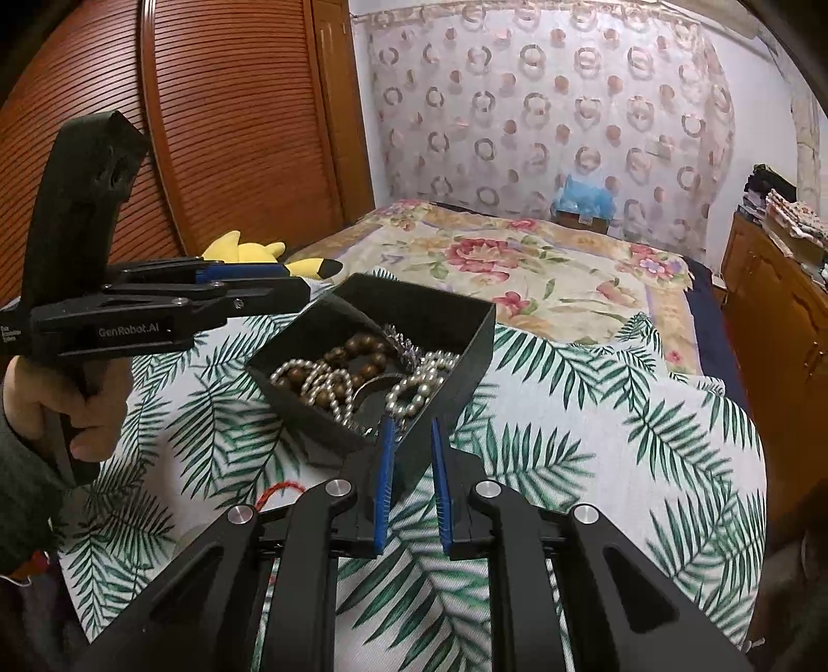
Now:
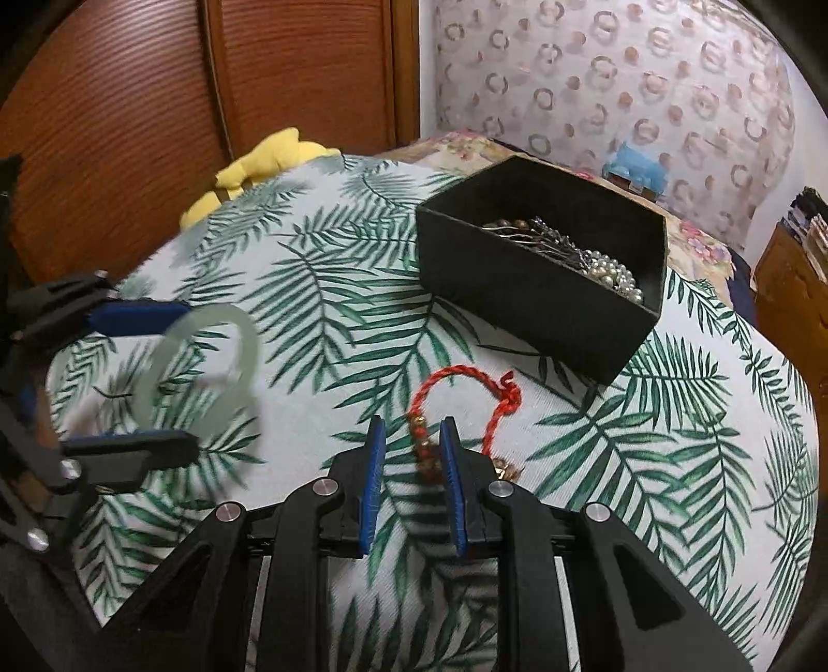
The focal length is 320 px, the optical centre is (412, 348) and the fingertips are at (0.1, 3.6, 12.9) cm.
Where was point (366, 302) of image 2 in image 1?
[240, 430]
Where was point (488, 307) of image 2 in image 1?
[317, 432]
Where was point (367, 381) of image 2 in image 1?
[232, 492]
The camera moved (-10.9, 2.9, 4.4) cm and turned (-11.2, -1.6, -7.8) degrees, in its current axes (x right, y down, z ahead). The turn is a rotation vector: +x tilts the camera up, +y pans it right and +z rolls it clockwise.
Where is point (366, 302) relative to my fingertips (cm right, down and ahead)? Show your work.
In image 1: (240, 430)
Lens distortion: too large to triangulate
Estimated depth ~ 19.0 cm
Right of the camera = (x - centre x) * depth / focal length = (366 - 412) * 19.0 / 320 = -2.7 cm
Down from the camera = (y - centre y) * depth / focal length = (302 - 348) * 19.0 / 320 = -2.7 cm
From the fingertips = (right, down, depth) - fingertips = (-2.7, -2.7, 19.0) - (0.1, 3.6, 12.9) = (-2.8, -6.3, 6.1) cm
Between the fingers? no
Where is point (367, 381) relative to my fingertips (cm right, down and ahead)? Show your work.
In image 1: (232, 492)
Lens distortion: too large to triangulate
Estimated depth ~ 15.6 cm
Right of the camera = (x - centre x) * depth / focal length = (367 - 412) * 15.6 / 320 = -2.2 cm
Down from the camera = (y - centre y) * depth / focal length = (381 - 348) * 15.6 / 320 = 1.6 cm
From the fingertips = (right, down, depth) - fingertips = (-2.2, 1.6, 15.6) - (0.1, 3.6, 12.9) = (-2.3, -2.0, 2.7) cm
Between the fingers? no
